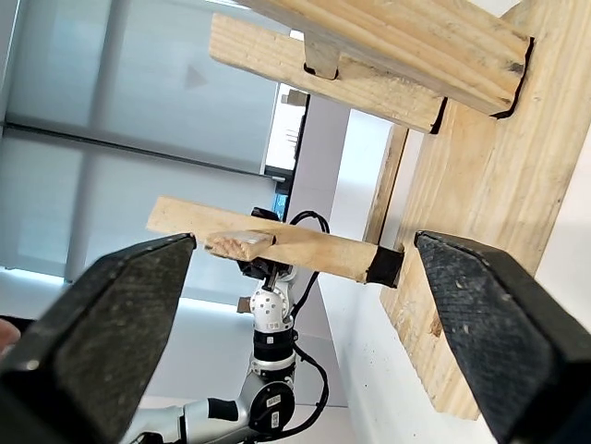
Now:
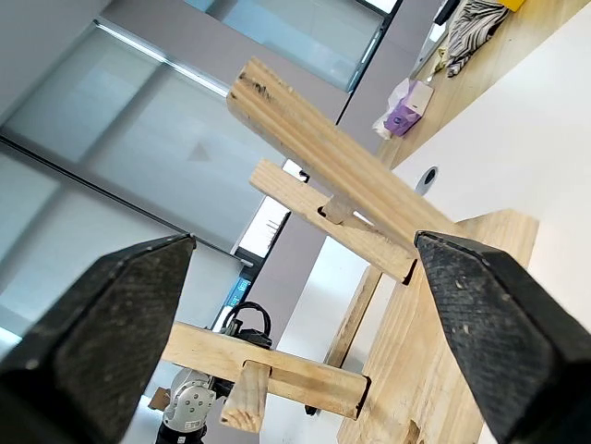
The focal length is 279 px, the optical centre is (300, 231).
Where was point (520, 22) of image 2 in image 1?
out of view
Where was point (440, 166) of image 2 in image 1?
out of view
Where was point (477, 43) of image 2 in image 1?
out of view
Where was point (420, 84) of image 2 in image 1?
out of view
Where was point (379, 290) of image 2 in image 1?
[408, 145]
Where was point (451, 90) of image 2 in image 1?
out of view
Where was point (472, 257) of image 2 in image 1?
on the gripper
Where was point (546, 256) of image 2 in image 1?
out of view
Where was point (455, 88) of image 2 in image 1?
out of view
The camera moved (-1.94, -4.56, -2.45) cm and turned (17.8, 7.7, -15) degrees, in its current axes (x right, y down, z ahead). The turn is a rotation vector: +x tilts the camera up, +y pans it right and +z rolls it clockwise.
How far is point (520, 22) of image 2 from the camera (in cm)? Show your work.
Match in image 1: out of view, so can't triangulate
Estimated depth ≈ 39.2 cm
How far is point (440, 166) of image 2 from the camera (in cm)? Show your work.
Match in image 1: out of view, so can't triangulate
Estimated depth ≈ 38.9 cm
